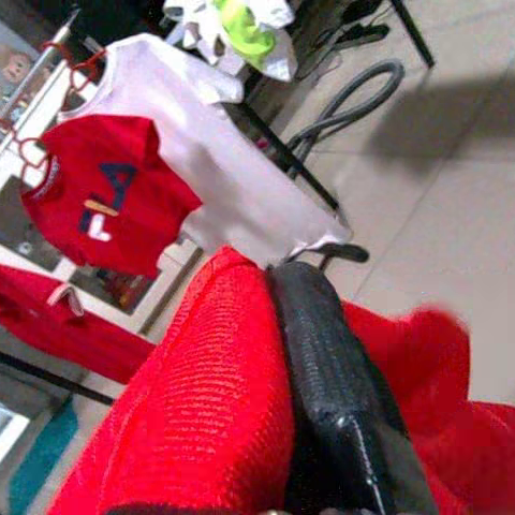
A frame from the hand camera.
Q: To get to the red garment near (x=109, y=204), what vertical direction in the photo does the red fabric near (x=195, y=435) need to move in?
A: up
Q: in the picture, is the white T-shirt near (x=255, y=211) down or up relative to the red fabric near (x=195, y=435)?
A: up
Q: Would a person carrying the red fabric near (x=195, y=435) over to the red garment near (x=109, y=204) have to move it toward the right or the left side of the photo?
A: left
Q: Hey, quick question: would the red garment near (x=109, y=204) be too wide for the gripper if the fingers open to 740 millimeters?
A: nope
